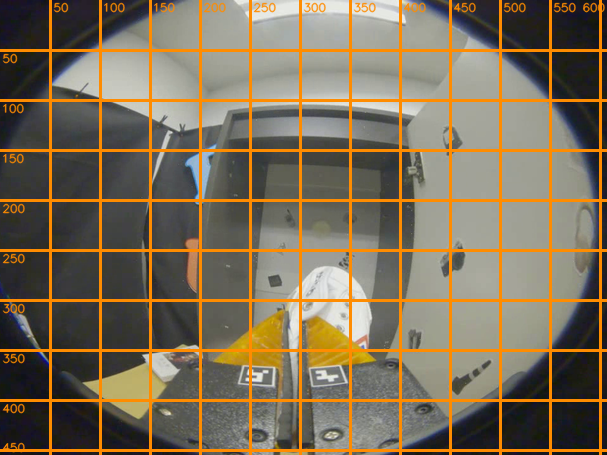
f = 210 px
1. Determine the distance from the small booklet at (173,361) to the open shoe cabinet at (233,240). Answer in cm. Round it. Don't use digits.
Sixty-two centimetres.
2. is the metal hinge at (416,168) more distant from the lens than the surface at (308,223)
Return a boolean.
False
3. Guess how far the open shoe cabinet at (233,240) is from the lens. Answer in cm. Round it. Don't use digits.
Forty-one centimetres.
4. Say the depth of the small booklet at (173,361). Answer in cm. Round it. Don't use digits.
Forty-eight centimetres.
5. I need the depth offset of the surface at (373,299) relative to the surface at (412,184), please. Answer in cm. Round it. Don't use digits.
Seventeen centimetres.
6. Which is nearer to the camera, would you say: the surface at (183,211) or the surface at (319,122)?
The surface at (319,122).
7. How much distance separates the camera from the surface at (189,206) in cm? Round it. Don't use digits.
Eighty-seven centimetres.
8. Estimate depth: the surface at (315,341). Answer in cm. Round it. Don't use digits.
Ten centimetres.
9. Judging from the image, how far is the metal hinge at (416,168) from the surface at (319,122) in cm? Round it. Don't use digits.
Twenty-one centimetres.
